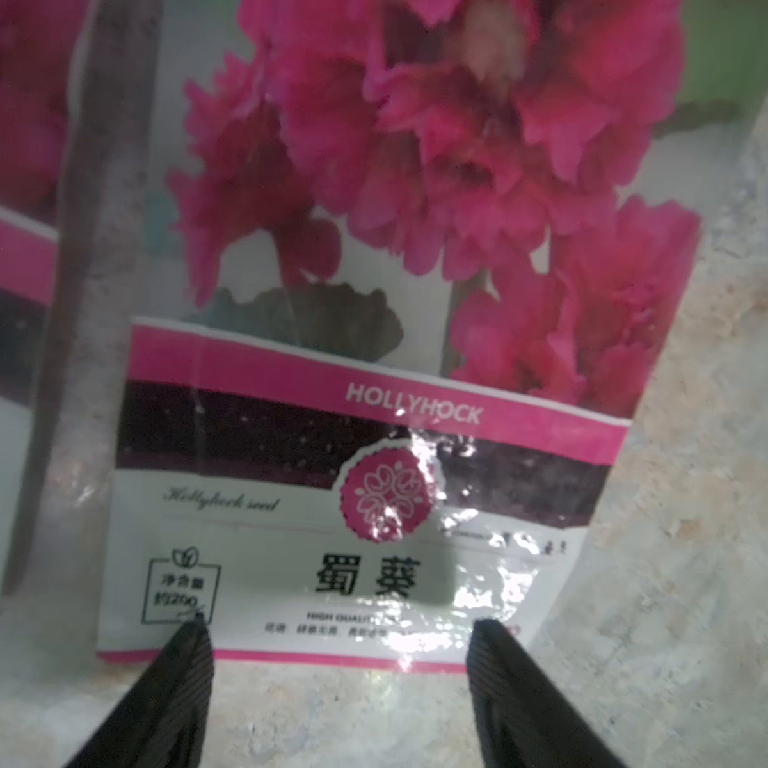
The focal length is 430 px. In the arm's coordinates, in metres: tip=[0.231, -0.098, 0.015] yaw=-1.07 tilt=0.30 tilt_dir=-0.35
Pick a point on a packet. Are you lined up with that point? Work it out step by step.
Packet: at (429, 198)
Spot straight below the gripper: (330, 606)
Error right in the image ~ 0.018 m
Error up in the image ~ 0.085 m
Image right, in the arm's axes = (cos(yaw), sin(yaw)) = (cos(-1.07), sin(-1.07)) = (0.480, -0.877)
Image up, in the arm's axes = (-sin(yaw), cos(yaw)) = (0.877, 0.480)
Move = error right * image right + error up * image up = 0.018 * (0.480, -0.877) + 0.085 * (0.877, 0.480) = (0.083, 0.025) m
New position = tip + move = (0.231, -0.098) + (0.083, 0.025) = (0.314, -0.073) m
Length of the move = sqrt(0.083**2 + 0.025**2) = 0.087 m
Lined up (within 0.02 m)? 0.087 >= 0.02, so no
